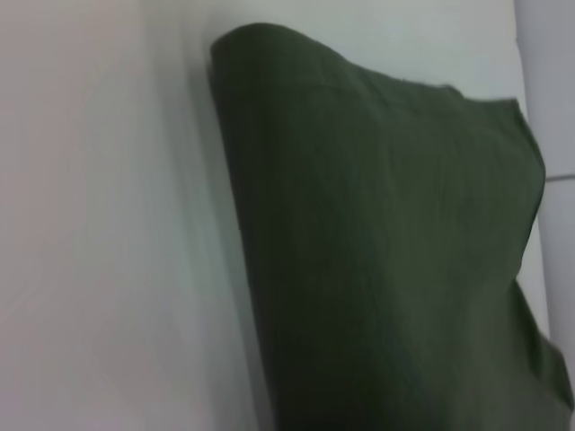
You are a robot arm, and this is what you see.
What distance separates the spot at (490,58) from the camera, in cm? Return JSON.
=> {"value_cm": 55.6}
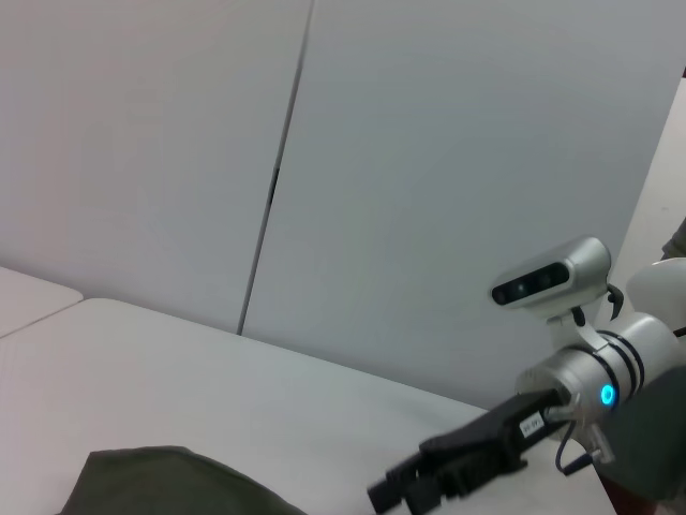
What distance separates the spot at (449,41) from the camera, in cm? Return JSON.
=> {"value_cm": 68.2}
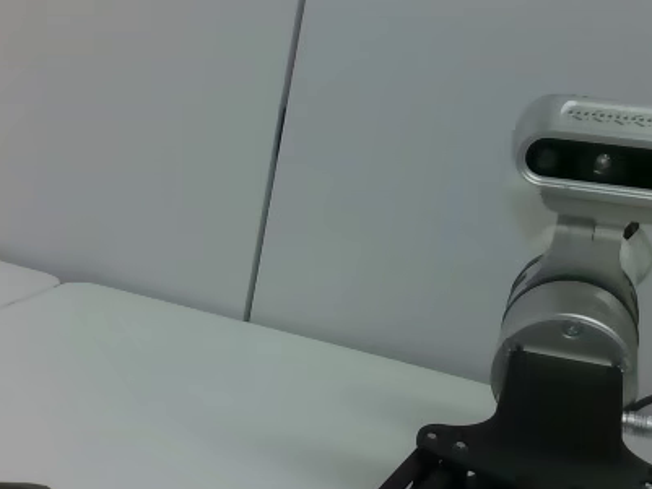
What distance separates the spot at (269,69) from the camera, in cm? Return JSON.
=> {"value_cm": 88.4}
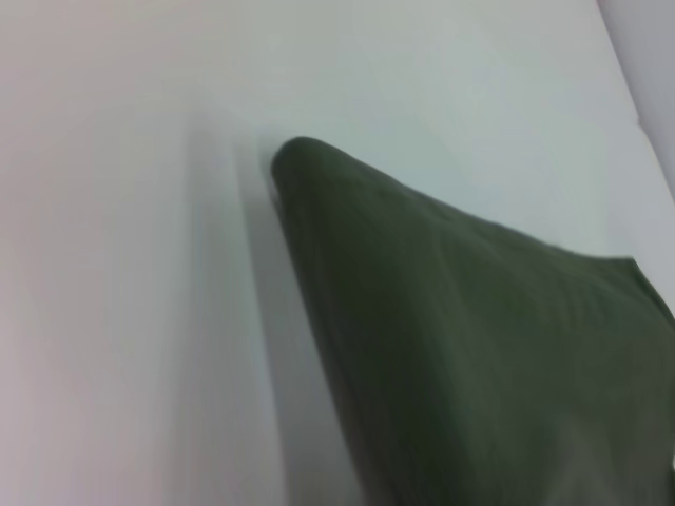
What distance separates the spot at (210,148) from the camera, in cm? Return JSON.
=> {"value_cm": 23.2}
